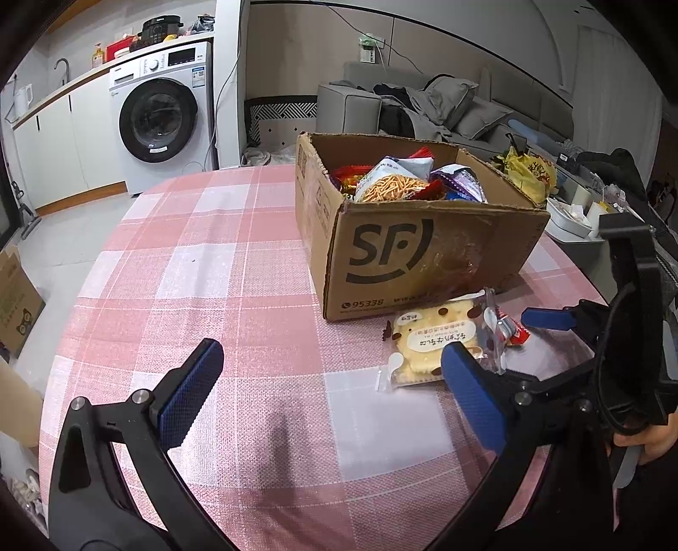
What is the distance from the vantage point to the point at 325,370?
0.23 m

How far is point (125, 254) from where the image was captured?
0.32 meters

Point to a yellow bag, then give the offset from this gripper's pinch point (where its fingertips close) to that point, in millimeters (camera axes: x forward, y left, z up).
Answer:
[530, 172], offset (793, -944, 495)

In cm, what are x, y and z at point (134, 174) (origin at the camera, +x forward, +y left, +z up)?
(156.8, 159.1, 76.0)

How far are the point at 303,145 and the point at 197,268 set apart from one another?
204mm

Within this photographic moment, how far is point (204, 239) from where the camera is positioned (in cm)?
36.1

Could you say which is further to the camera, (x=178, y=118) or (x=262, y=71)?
(x=262, y=71)

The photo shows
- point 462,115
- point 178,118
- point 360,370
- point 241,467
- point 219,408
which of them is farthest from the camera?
point 462,115

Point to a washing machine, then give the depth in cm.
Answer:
(159,119), 141.7 cm

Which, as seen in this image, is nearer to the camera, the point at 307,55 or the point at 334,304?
the point at 334,304

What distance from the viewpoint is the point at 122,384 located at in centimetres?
17.6

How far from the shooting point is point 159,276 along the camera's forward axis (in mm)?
294

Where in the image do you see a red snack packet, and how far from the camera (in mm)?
(515, 333), 230 mm

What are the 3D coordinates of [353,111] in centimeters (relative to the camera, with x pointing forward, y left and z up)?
(149.1, -14.0, 102.7)

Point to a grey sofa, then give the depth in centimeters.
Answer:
(349, 109), 148.0 centimeters

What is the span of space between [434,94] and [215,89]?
1.79 m

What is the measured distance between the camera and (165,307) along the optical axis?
0.26 m

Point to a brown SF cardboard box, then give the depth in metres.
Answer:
[424,254], 0.228 metres

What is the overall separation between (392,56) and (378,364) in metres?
2.80

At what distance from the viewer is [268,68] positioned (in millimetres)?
1885

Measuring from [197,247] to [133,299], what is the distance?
0.405ft

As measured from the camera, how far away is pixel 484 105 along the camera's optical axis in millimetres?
1790
